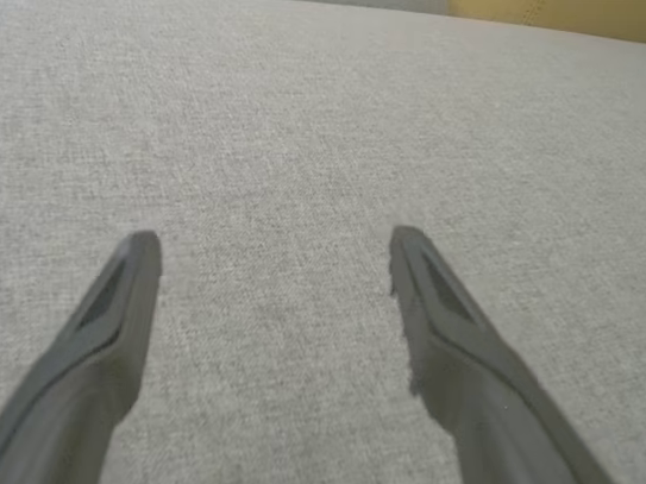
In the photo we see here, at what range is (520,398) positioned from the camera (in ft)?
0.240

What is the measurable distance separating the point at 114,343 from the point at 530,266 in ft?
0.524

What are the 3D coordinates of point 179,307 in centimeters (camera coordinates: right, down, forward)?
(-3.8, 1.7, 15.1)

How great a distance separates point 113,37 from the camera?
0.239 metres

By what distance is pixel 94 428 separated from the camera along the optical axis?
0.074 metres

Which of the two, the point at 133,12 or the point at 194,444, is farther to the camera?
the point at 133,12

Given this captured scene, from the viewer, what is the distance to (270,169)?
19.9 centimetres

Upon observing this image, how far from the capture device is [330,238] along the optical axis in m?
0.185

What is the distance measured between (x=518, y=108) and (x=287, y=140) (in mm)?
136

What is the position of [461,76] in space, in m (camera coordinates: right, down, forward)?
(0.071, -0.086, 0.303)

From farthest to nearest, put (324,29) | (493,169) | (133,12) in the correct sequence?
1. (324,29)
2. (133,12)
3. (493,169)

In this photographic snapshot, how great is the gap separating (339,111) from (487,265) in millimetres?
88

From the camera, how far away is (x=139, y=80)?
218 mm

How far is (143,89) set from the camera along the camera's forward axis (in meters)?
0.213

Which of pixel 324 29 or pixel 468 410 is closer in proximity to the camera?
pixel 468 410

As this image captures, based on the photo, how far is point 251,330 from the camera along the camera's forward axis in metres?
0.153

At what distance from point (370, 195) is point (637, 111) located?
213 millimetres

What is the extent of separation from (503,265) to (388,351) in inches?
2.40

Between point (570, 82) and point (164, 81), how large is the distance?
24.0cm

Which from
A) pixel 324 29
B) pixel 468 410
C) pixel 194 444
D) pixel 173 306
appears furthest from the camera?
pixel 324 29

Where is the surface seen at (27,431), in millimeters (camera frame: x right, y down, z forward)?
(-34, 22, 66)

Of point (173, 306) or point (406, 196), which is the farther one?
point (406, 196)

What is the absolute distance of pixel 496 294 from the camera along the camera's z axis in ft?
0.625
